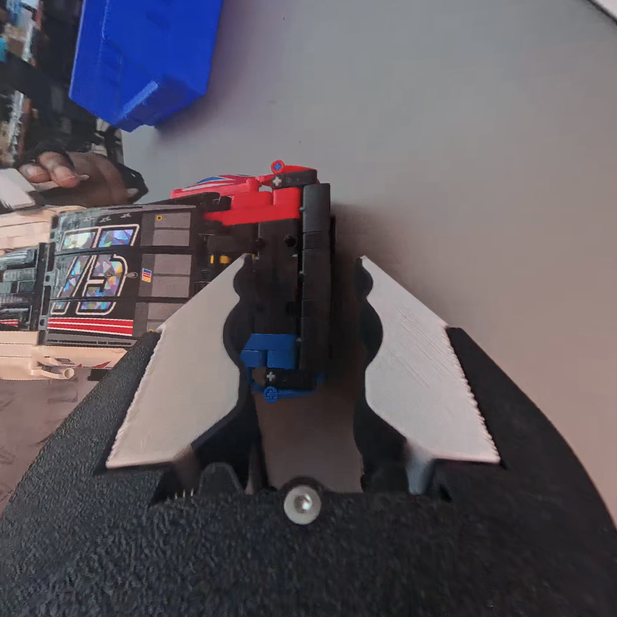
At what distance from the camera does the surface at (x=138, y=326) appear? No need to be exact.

6 in or so.

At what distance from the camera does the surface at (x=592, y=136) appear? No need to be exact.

4 in or so.

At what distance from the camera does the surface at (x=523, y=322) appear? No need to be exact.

5 in or so.

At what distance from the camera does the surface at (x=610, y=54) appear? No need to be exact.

4 in or so.

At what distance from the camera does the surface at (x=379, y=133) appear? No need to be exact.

7 in or so.

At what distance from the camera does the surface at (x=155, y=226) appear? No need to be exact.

6 in or so.

